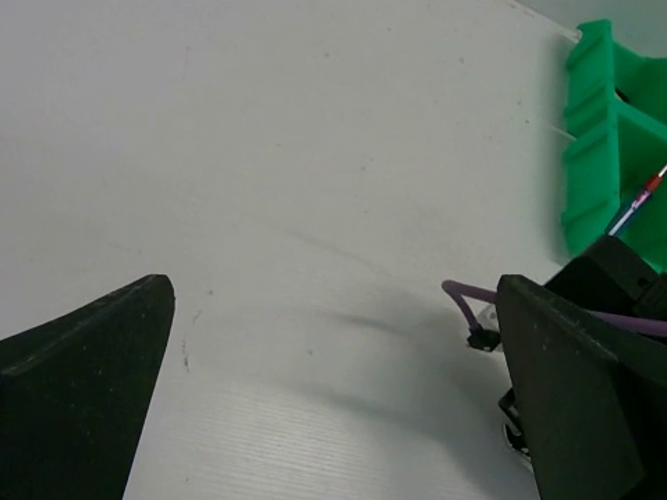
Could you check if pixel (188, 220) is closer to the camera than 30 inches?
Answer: yes
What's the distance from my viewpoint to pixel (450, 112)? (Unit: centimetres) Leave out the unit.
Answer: 59.3
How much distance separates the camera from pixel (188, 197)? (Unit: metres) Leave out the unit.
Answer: 0.446
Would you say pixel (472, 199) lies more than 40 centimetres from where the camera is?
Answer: yes
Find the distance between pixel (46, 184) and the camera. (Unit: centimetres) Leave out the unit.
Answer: 40.8
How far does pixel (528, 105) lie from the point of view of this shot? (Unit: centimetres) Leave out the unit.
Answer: 64.6
